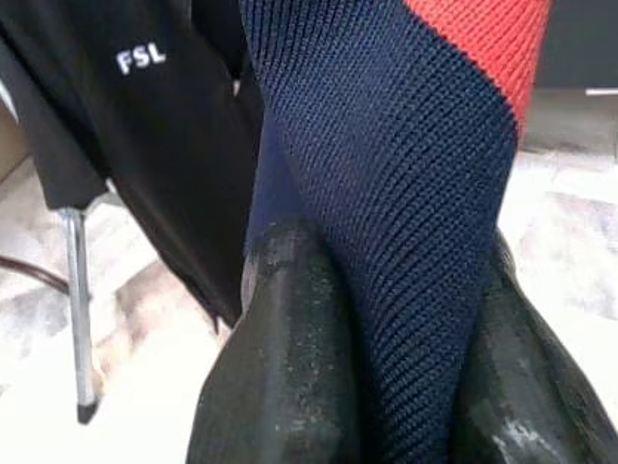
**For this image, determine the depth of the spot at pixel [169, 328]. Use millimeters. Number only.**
1074

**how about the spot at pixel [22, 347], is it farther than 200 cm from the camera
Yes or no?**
no

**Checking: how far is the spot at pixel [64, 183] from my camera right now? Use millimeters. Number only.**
558

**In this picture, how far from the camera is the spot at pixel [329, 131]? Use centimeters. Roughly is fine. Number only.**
7

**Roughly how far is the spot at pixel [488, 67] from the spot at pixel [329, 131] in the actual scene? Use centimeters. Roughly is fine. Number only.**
2

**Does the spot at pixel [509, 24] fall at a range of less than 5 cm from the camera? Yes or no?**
no

